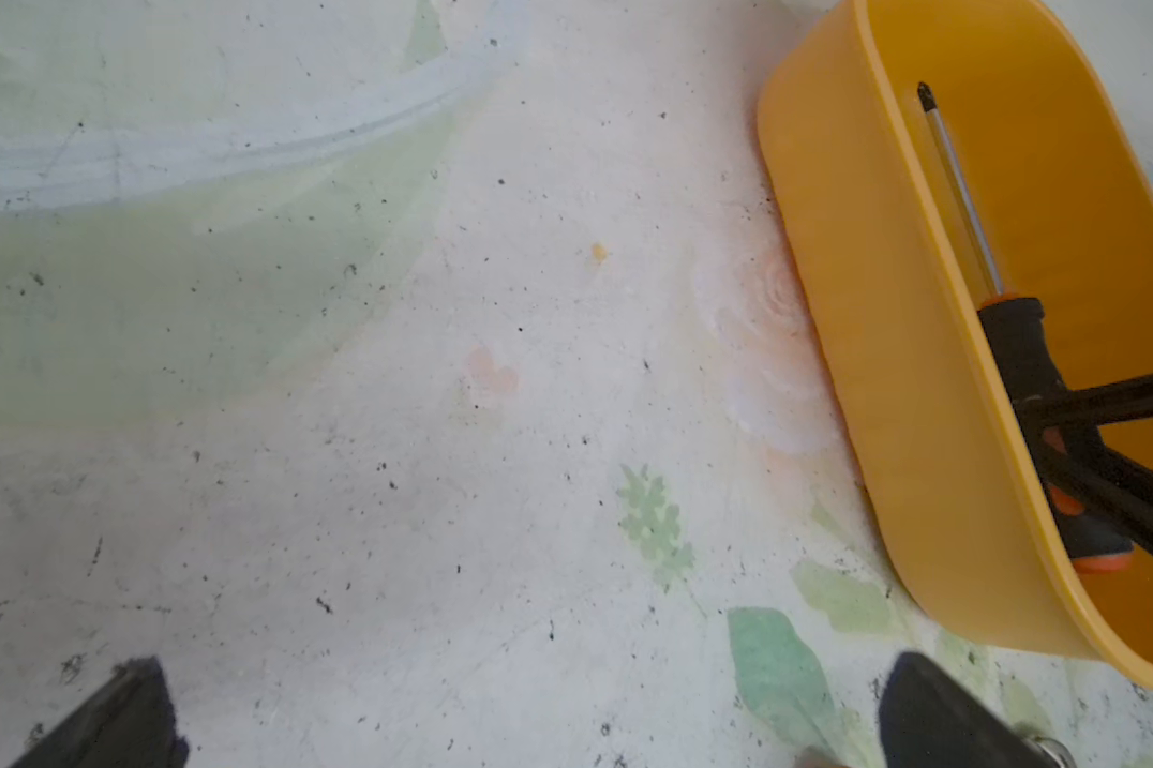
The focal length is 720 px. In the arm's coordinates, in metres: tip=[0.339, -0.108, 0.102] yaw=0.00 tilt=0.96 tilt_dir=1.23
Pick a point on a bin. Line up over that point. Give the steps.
Bin: at (864, 295)
Where the gripper would land: (357, 682)
Error right in the picture ≈ 0.161 m
Error up in the picture ≈ 0.111 m
Picture right, in the arm's axes = (cos(yaw), sin(yaw)) = (cos(0.00), sin(0.00)) = (1.000, 0.000)
Picture up, in the arm's axes = (-sin(yaw), cos(yaw)) = (0.000, 1.000)
Move = error right * picture right + error up * picture up = 0.161 * (1.000, 0.000) + 0.111 * (0.000, 1.000) = (0.161, 0.111) m
Target = tip + move = (0.339, -0.108) + (0.161, 0.111) = (0.500, 0.003) m
Distance to move = sqrt(0.161^2 + 0.111^2) = 0.196 m
Lined up before the move (within 0.02 m)? 0.196 >= 0.02, so no
